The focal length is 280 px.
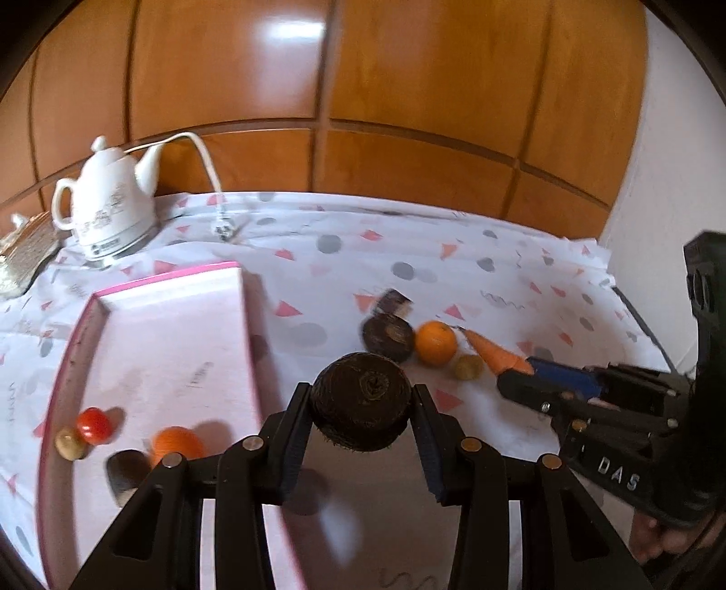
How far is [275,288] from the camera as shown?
11.37 inches

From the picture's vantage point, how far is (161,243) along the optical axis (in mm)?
324

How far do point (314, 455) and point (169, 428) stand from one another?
95 mm

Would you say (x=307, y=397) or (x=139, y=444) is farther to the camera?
(x=139, y=444)

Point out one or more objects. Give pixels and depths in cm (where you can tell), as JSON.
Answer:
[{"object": "dark round beet", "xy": [362, 402], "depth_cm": 10.2}, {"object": "red tomato", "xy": [94, 425]}, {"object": "white kettle", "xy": [107, 213]}, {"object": "small brown fruit", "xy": [69, 446]}, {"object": "white wall", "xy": [672, 182]}, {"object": "small yellow-brown fruit", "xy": [468, 366], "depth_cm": 22.3}]

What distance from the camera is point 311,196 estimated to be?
1.417 ft

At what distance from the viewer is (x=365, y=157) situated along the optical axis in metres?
0.425

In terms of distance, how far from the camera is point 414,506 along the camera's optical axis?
145mm

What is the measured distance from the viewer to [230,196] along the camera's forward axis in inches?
15.72

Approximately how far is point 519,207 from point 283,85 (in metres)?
0.517

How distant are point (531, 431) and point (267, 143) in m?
0.534

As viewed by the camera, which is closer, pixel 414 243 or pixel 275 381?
pixel 275 381

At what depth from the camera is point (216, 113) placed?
1.076 feet

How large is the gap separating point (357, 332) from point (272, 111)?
387mm

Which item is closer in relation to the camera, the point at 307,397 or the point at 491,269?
the point at 307,397

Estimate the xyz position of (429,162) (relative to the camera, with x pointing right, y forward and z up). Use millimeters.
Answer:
(125, 437, 276)

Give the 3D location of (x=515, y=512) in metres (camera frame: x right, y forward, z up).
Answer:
(0.110, 0.138, -0.139)

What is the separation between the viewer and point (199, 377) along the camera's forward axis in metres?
0.189
